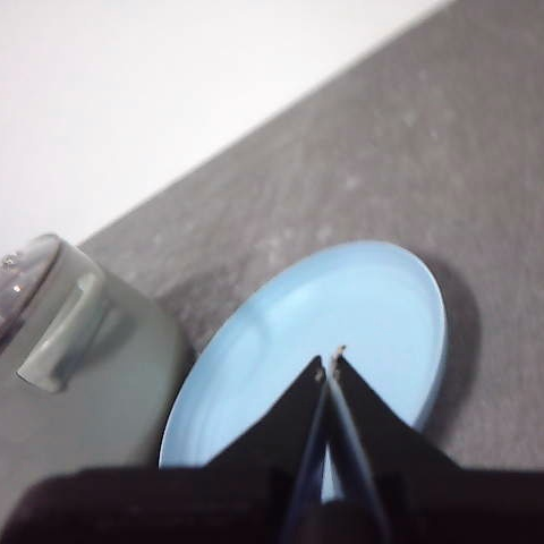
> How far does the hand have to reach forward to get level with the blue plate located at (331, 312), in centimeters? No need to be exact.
20
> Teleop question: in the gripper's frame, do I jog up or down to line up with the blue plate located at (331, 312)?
down
